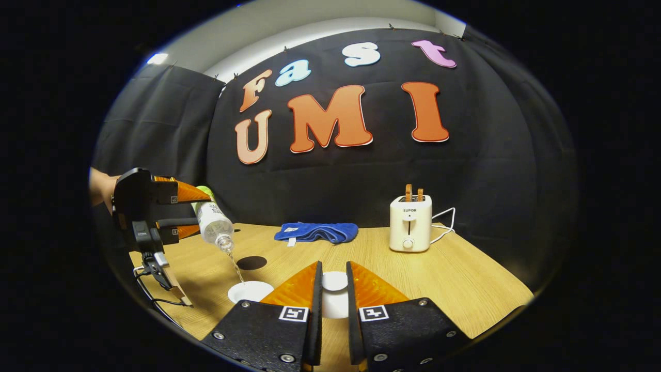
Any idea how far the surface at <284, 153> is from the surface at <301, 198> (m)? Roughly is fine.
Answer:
0.24 meters
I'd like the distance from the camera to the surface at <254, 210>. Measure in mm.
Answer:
814 millimeters
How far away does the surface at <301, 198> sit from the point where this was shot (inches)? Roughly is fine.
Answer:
28 inches
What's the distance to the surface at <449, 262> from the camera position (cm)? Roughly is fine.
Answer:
27 centimeters
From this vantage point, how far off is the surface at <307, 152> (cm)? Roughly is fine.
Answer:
67 centimeters
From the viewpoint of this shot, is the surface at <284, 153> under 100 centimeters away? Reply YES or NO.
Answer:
YES
